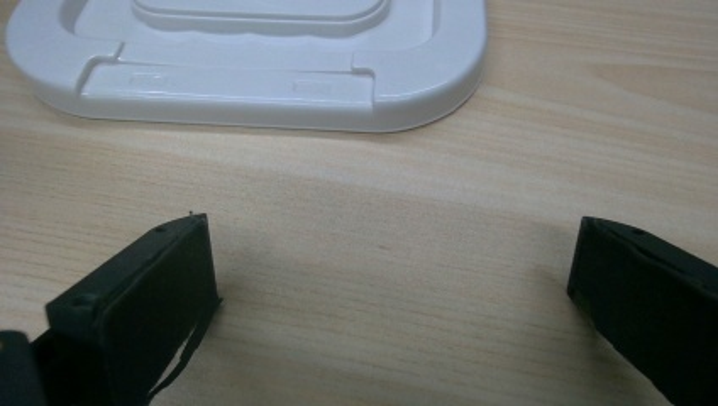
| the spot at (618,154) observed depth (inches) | 4.6 |
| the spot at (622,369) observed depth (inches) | 3.5 |
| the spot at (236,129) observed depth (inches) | 4.8 |
